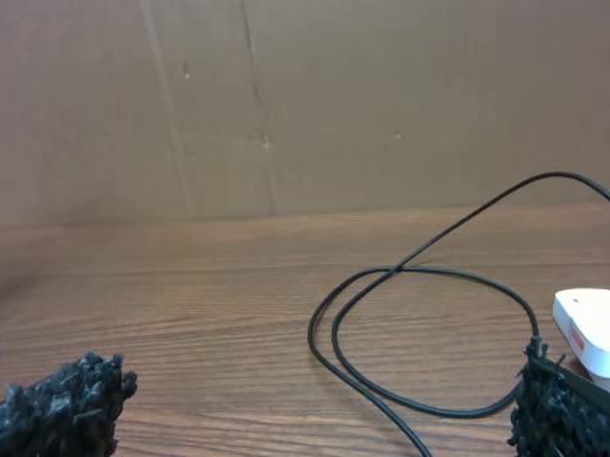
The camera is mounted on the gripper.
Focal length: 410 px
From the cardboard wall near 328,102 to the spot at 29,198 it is 54.3cm.
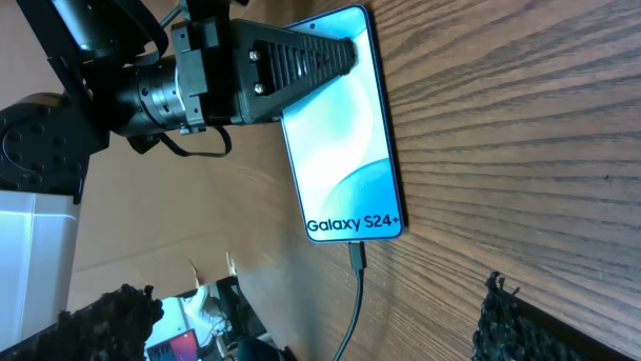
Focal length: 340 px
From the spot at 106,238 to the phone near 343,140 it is 87.4cm.
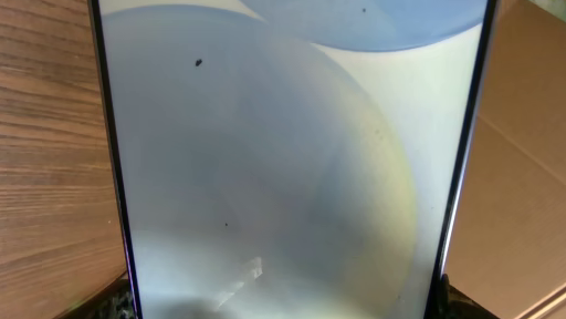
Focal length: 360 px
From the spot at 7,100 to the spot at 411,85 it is 22.2cm.
